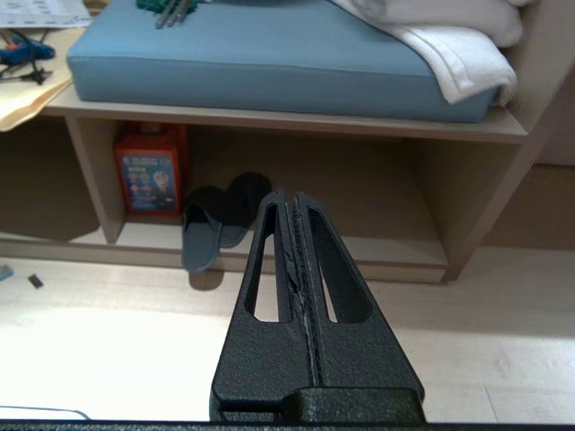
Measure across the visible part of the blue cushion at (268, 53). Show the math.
True span ~ 58.4 cm
Edges: (76, 42), (426, 63)
Span in the image = sqrt((426 - 76)**2 + (63 - 42)**2) = 351 px
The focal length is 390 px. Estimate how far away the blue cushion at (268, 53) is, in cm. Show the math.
Distance from the camera = focal length * true span / span in the image = 390 * 58.4 / 351 = 64.9 cm
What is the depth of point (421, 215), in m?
1.024
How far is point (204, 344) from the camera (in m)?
0.829
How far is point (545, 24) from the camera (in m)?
0.642
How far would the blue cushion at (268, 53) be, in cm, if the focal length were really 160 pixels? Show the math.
Distance from the camera = focal length * true span / span in the image = 160 * 58.4 / 351 = 26.6 cm
